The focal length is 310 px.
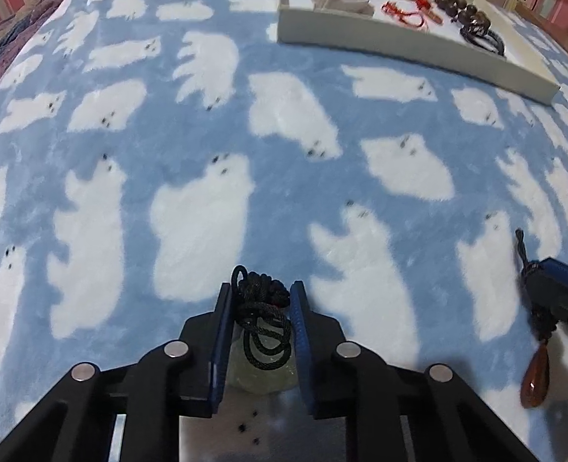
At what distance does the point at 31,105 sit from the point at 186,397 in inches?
10.12

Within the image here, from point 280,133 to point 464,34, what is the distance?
299 mm

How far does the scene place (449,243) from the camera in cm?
15.4

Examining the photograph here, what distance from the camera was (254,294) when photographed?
11.8cm

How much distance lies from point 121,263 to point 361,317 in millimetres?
116

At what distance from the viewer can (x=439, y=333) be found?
13.4 centimetres

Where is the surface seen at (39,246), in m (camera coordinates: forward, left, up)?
(0.129, 0.133, -0.010)

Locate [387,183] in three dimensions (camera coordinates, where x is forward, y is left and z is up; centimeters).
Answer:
(16.6, -5.9, 2.6)

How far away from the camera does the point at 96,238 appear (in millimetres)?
136

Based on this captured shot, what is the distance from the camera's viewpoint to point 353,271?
0.471ft

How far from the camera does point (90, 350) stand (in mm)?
114

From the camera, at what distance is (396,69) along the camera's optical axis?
0.21 m

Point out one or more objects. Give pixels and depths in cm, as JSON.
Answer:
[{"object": "black-corded pale pendant", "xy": [261, 375], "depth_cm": 11.5}, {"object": "bed blanket", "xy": [212, 109], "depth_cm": 17.7}]

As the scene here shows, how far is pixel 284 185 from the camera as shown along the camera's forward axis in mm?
159

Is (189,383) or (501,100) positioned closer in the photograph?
(189,383)

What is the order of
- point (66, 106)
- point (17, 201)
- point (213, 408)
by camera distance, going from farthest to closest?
point (66, 106)
point (17, 201)
point (213, 408)

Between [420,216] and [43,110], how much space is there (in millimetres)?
277

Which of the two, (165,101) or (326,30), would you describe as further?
(326,30)
